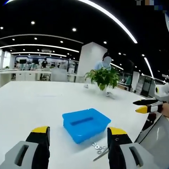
* **estimated depth of the container at <86, 123> (cm):** 30.0
* **nearest pick (the spot at <92, 88>, the spot at <88, 42>):** spot at <92, 88>
* **spatial distance the container at <86, 123> to the spot at <19, 121> (cm):** 29.7
